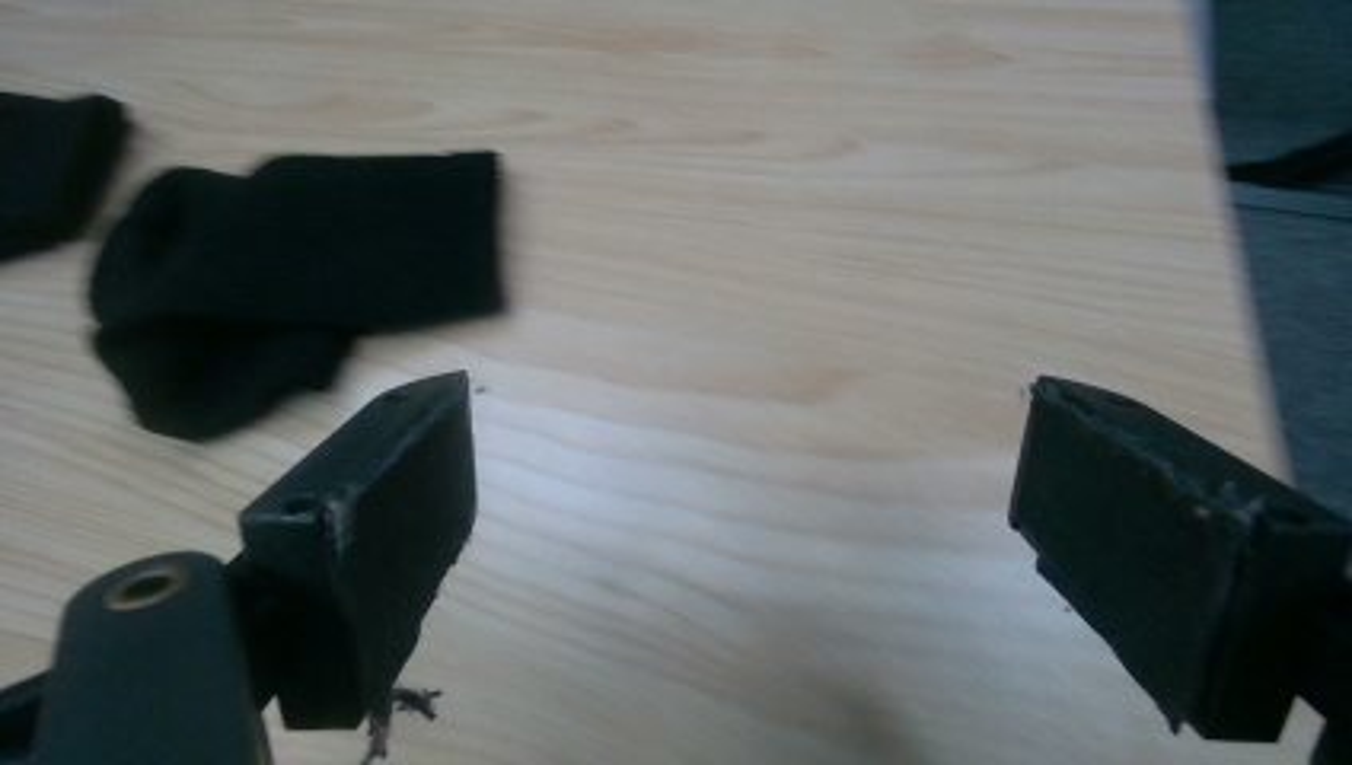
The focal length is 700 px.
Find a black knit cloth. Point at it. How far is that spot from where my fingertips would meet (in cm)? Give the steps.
Where the fingertips would meet: pixel (729, 422), depth: about 11.2 cm
Black knit cloth: pixel (269, 262), depth: about 20.7 cm
Forward = object depth - fingertip depth = 20.7 - 11.2 = 9.5 cm
Right of the fingertips: about -13.1 cm
Down from the fingertips: about -4.2 cm
Total distance = sqrt(forward^2 + right^2 + down^2) = sqrt(9.5^2 + (-13.1)^2 + (-4.2)^2) = 16.7 cm
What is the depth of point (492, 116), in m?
0.267
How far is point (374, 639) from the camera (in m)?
0.069
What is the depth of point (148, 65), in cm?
32.9
